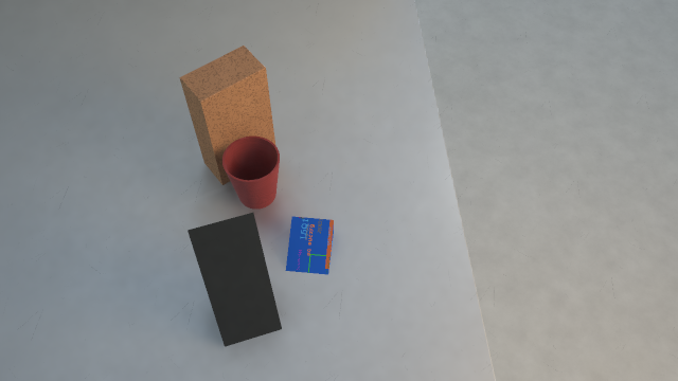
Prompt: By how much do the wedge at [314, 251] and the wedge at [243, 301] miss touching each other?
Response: 0.029 meters

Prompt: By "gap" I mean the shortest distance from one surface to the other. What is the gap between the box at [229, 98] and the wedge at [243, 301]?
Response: 0.178 meters

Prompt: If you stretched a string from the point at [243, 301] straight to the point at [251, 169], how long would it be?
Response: 0.242 meters

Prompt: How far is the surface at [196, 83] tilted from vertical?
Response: 90°

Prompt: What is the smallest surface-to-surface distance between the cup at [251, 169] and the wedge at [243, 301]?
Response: 0.107 meters

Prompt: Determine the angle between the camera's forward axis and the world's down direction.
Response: 34°

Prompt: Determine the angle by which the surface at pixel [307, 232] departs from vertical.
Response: 70°

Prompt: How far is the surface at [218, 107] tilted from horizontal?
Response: 90°

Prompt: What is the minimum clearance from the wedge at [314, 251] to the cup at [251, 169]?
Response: 0.050 meters

